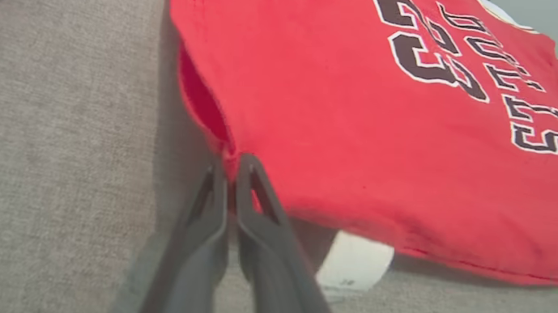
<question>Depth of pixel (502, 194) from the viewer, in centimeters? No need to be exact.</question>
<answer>20</answer>
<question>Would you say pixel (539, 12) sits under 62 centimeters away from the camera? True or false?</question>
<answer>false</answer>
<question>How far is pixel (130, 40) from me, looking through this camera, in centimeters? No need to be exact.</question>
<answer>15</answer>
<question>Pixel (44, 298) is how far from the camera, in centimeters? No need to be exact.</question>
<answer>10</answer>
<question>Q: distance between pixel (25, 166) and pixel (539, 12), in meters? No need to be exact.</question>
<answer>1.04</answer>
